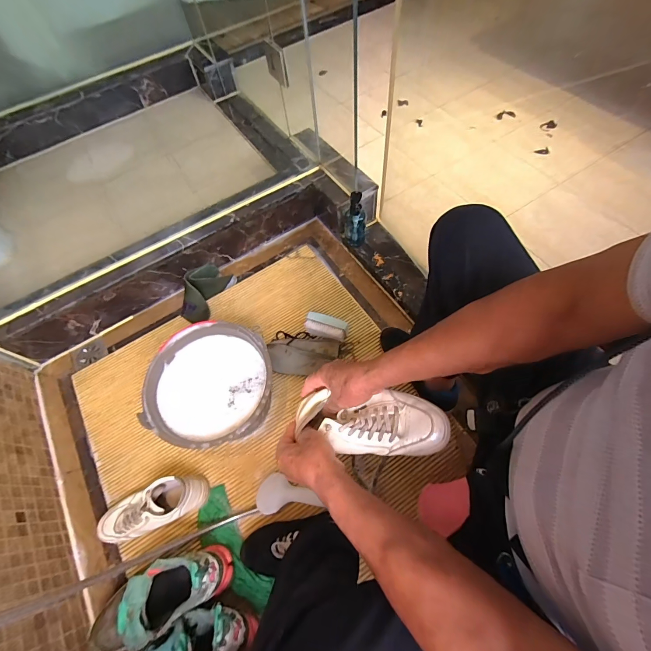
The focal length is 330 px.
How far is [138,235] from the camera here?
120.7cm

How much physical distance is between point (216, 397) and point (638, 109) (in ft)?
5.78

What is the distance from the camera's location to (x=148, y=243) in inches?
38.08

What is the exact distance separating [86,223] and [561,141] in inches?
70.72

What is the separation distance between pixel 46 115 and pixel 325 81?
120.3cm

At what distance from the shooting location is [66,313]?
933mm

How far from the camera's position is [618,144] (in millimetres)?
1229

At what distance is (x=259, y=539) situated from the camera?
2.221ft

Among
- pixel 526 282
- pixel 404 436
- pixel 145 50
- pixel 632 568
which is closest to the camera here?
pixel 632 568

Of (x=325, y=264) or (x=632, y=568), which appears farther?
(x=325, y=264)

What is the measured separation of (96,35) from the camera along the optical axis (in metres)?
1.38

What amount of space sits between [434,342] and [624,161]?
4.411 ft

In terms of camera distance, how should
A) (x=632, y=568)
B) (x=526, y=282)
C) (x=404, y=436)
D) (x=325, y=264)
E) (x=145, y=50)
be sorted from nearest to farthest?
(x=632, y=568) → (x=526, y=282) → (x=404, y=436) → (x=325, y=264) → (x=145, y=50)

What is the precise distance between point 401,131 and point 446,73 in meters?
0.50

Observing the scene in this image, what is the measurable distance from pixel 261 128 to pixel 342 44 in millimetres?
631

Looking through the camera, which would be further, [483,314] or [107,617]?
[107,617]

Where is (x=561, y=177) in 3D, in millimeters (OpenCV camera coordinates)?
(846, -530, 1192)

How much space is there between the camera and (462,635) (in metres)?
0.27

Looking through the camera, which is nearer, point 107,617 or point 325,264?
point 107,617

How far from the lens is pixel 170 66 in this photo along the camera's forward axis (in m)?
1.48

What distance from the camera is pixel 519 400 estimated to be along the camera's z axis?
465mm

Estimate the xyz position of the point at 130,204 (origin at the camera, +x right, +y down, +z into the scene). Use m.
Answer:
(-0.715, -0.441, 1.215)

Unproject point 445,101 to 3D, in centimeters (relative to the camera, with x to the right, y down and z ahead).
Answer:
(50.0, -93.7, 138.8)
